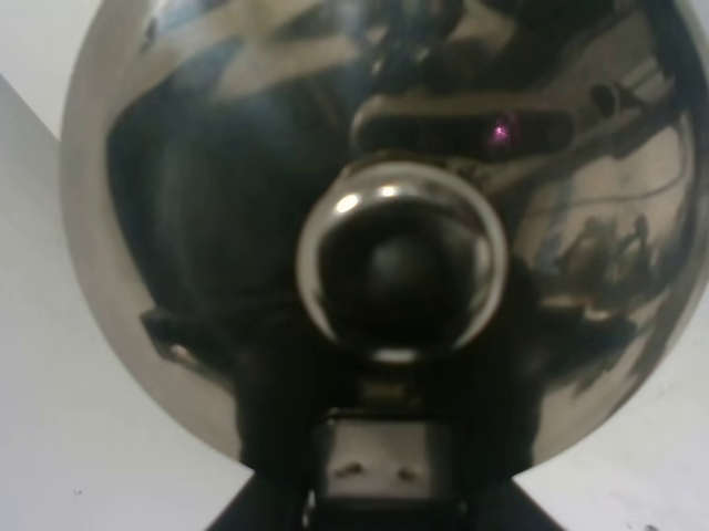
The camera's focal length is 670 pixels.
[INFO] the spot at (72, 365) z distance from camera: 15.9 inches
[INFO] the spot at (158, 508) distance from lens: 16.7 inches
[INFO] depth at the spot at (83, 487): 15.7 inches
